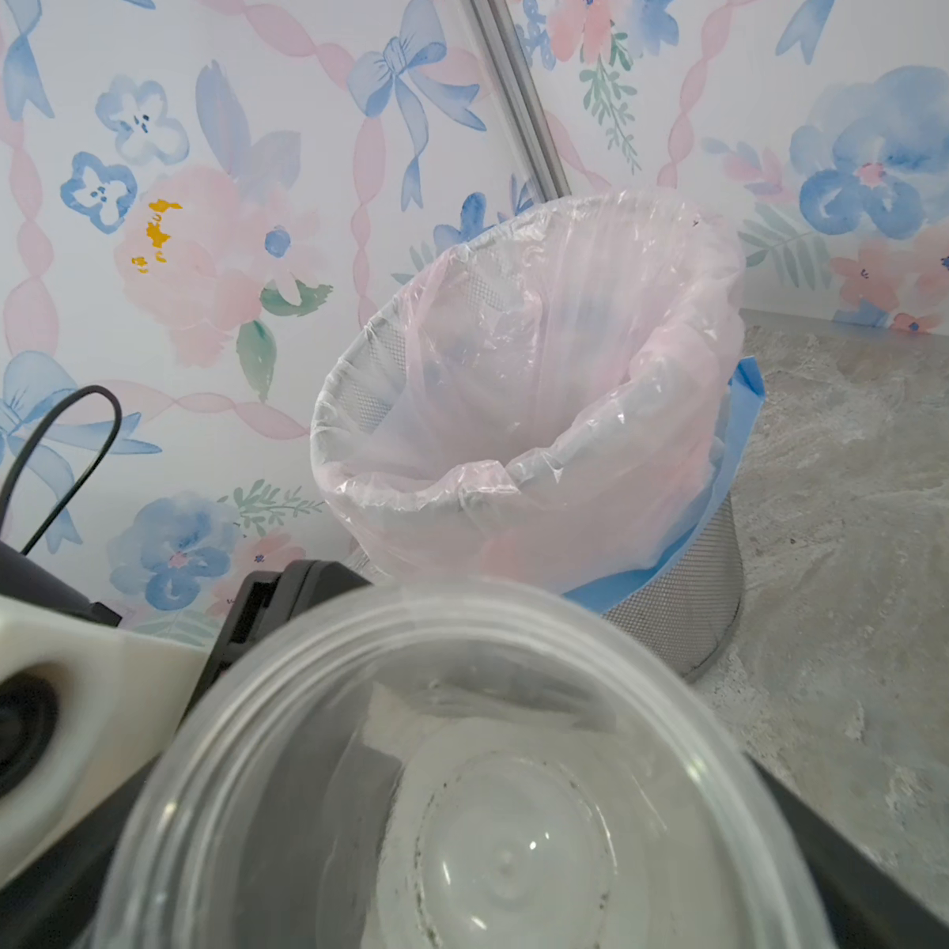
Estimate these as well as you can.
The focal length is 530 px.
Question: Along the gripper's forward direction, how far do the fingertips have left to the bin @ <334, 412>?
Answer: 28.5 centimeters

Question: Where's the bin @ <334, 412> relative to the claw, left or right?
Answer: Left

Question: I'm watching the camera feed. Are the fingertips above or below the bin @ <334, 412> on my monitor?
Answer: Below

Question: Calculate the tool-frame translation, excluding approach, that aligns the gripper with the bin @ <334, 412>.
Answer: Left 8.9 centimeters, down 4.1 centimeters

